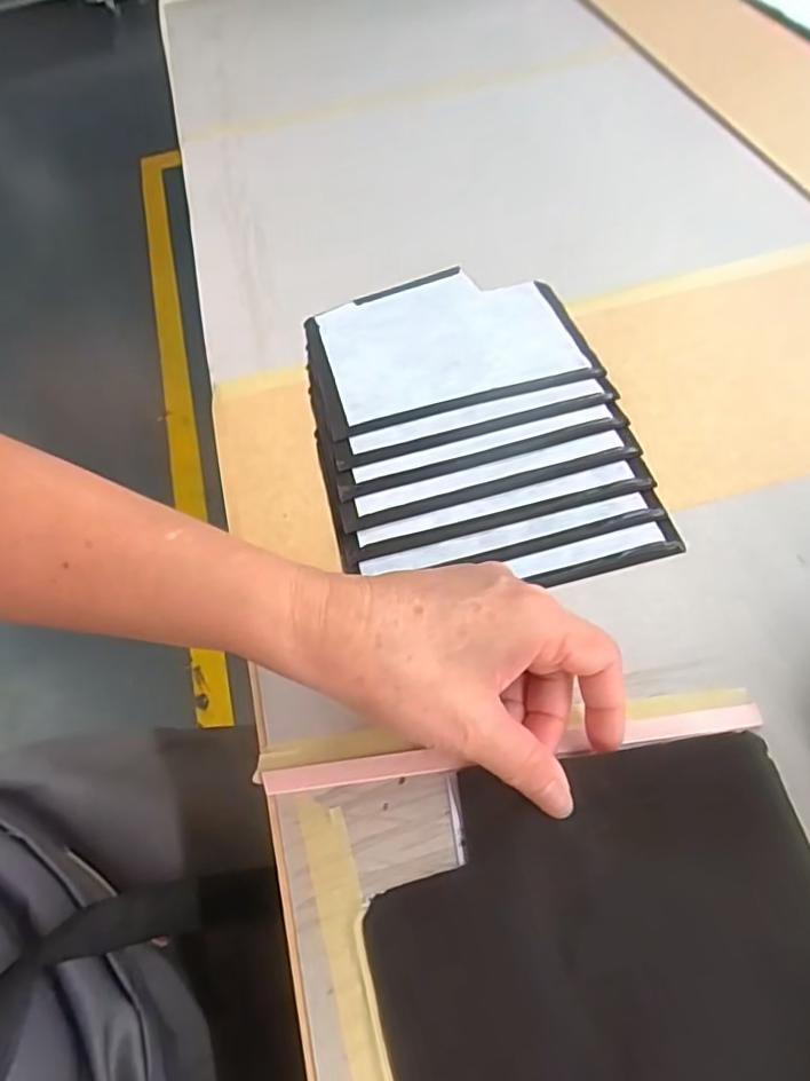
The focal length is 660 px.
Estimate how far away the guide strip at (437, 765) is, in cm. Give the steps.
Opposite edges: (263, 784), (759, 714)
Physical size ~ 21.9 cm
Size in the image = sqrt((759 - 263)**2 + (784 - 714)**2) = 501 px
Distance = focal length * physical size / size in the image = 660 * 21.9 / 501 = 28.9 cm
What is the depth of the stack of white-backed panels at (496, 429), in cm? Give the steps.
Opposite edges: (317, 450), (642, 450)
Physical size ~ 19.5 cm
Size in the image = 642 - 317 = 325 px
Distance = focal length * physical size / size in the image = 660 * 19.5 / 325 = 39.6 cm
